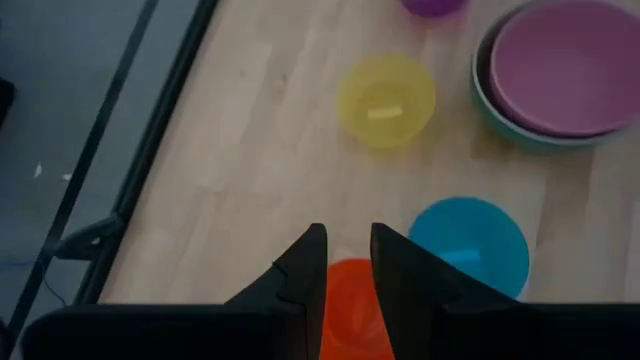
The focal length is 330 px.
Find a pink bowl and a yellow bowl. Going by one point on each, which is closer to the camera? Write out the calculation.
Pink bowl: pixel (565, 56), depth ≈ 32.8 cm
Yellow bowl: pixel (387, 89), depth ≈ 43.4 cm
Comparison: 32.8 < 43.4
Answer: pink bowl
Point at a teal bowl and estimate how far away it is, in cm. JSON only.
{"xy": [536, 141], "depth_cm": 32.2}
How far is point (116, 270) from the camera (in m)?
0.454
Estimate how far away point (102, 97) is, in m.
1.486
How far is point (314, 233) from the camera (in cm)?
9.7
